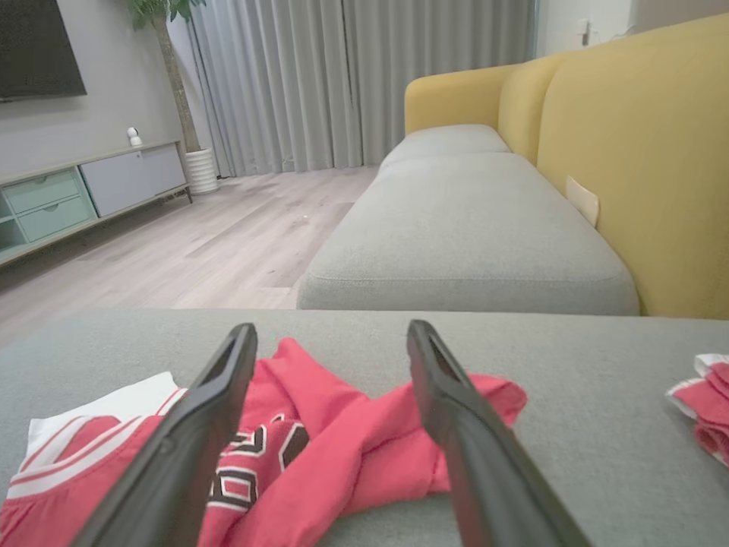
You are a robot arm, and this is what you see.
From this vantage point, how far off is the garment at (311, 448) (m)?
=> Around 0.24 m.
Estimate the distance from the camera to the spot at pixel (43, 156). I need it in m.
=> Around 2.21 m.
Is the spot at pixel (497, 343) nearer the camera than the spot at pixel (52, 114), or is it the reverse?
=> The spot at pixel (497, 343).
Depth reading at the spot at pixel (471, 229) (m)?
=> Around 0.73 m.
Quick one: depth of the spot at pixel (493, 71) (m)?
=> Around 2.58 m.
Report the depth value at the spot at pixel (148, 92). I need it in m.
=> Around 3.12 m.
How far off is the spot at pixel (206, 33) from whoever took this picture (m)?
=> Around 3.55 m.
